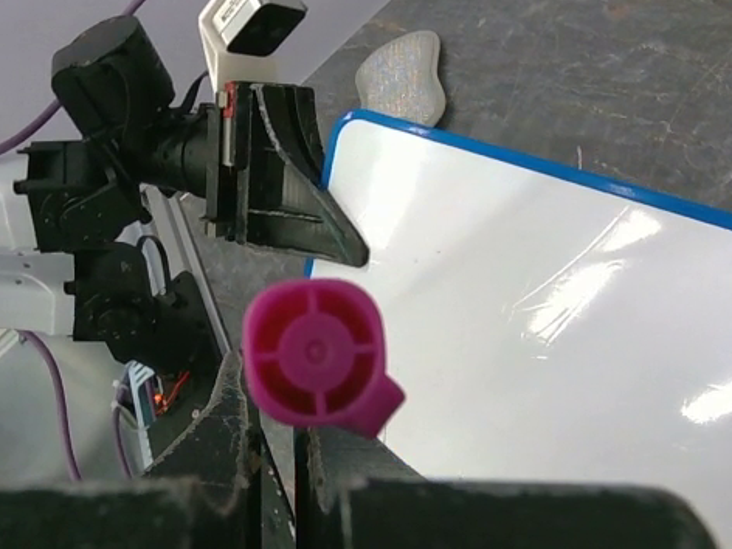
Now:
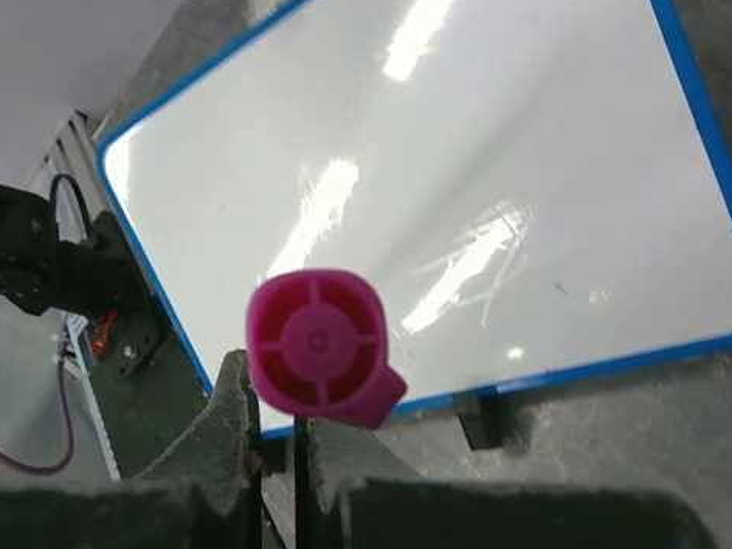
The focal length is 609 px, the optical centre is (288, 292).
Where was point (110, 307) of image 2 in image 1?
[183, 367]
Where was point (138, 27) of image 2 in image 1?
hidden
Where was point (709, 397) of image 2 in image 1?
out of view
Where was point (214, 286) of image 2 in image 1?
hidden
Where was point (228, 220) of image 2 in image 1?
hidden
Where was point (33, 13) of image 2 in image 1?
hidden
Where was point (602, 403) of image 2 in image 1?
out of view
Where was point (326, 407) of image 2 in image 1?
on the gripper
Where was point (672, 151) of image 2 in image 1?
out of view
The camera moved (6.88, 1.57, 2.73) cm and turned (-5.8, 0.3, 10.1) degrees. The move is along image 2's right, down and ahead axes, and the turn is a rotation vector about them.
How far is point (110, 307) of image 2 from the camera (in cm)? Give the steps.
In image 1: (183, 367)
Lens distortion: small
Without the rotation = (183, 367) rotated by (5.8, -0.3, -10.1) degrees = (190, 323)
Shift in x = 190 - 110 = 80 px
Pixels from centre = 190 - 288 = -98 px
Depth = (focal length * move right - pixels from centre * move ahead) / shift = (609 * 6.88 - (-98) * 2.73) / 80 = (4189.92 - (-267.54)) / 80 = 4457.46 / 80 = 55.7 cm
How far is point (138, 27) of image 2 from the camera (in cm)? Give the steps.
In image 1: hidden, so can't triangulate
Estimated depth: about 73.7 cm
